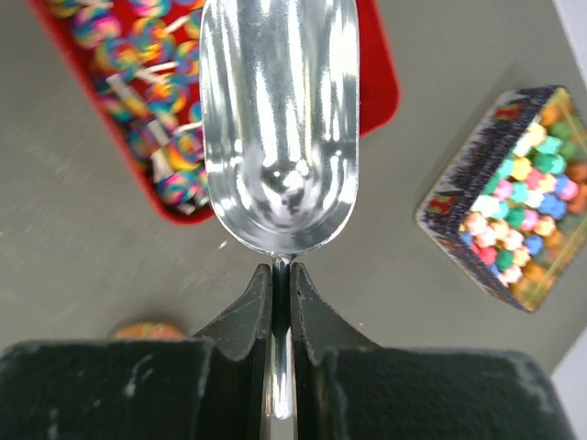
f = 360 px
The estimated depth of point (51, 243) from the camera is 9.6 inches.
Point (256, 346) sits 2.7 inches from the camera.
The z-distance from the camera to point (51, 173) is 9.3 inches.
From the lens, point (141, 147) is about 8.9 inches away.
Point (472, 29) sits 13.1 inches from the camera.
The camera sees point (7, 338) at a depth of 9.8 inches.
